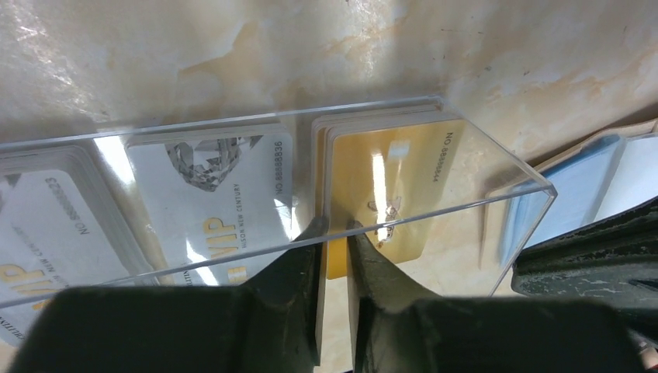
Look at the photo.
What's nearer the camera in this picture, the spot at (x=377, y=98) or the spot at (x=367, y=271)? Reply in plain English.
The spot at (x=367, y=271) is nearer the lens.
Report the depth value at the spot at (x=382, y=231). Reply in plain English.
The spot at (x=382, y=231) sits about 6.0 inches away.
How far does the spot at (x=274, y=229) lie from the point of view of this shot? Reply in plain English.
Maybe 5.9 inches.
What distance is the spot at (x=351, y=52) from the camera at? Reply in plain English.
Somewhere near 4.6 inches.
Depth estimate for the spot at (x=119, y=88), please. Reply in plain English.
Roughly 4.1 inches.
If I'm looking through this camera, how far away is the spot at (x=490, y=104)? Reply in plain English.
6.0 inches, roughly.
